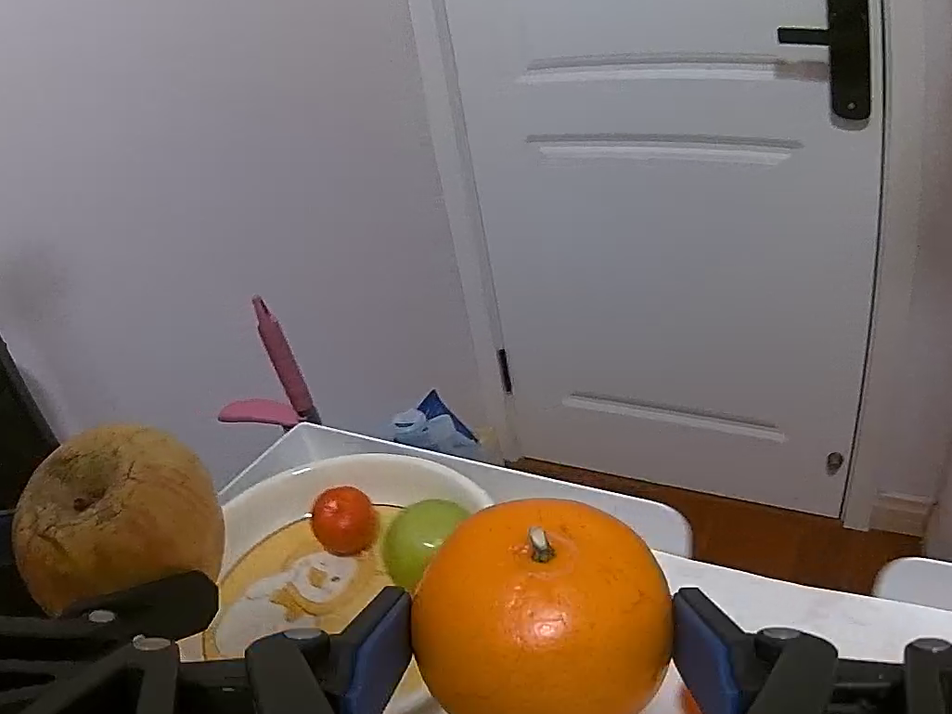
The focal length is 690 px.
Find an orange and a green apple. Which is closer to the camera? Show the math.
Orange: pixel (545, 604), depth ~ 11.8 cm
Green apple: pixel (416, 533), depth ~ 33.7 cm
Depths: 11.8 < 33.7
Closer to the camera: orange
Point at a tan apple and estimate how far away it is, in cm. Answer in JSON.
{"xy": [122, 508], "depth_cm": 16.5}
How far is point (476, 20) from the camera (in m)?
1.079
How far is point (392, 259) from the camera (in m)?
1.223
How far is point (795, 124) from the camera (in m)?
0.957
